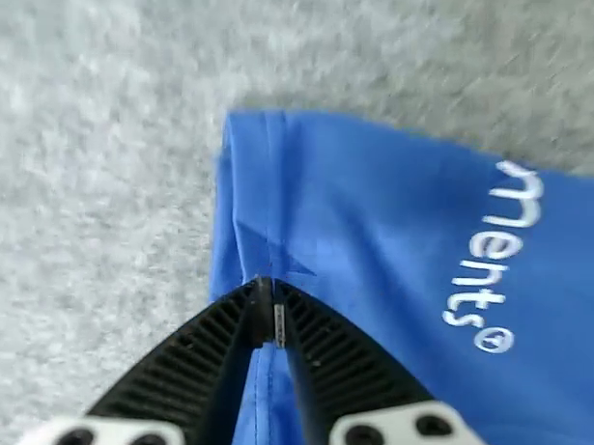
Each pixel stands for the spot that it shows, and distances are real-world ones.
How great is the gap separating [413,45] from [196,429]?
120 mm

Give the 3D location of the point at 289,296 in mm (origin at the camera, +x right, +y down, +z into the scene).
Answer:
(-2, 20, 120)

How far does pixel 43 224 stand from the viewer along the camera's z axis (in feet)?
0.537

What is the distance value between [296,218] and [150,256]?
0.202 feet

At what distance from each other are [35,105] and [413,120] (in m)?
0.126

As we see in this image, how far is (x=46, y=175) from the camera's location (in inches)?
6.10

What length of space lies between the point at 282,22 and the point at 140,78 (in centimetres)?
4.9

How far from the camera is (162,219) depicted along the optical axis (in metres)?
0.164

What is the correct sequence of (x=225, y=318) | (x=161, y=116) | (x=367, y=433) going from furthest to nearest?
1. (x=161, y=116)
2. (x=225, y=318)
3. (x=367, y=433)

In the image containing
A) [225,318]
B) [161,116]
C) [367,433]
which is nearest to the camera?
[367,433]

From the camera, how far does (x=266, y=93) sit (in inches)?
5.49

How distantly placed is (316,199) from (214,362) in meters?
0.070

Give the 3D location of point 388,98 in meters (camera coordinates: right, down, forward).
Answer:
(0.030, -0.040, 0.143)

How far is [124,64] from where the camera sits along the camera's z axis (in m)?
0.139

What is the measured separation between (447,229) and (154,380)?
0.357ft

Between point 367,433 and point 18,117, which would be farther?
point 18,117

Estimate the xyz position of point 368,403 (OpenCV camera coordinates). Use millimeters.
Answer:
(13, 34, 84)

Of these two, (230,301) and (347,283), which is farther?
(347,283)

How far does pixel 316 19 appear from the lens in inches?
5.08

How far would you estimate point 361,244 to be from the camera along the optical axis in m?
0.154

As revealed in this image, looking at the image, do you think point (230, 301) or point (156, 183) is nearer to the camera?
point (230, 301)

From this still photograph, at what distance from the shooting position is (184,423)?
0.259ft

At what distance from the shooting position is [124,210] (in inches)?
6.36
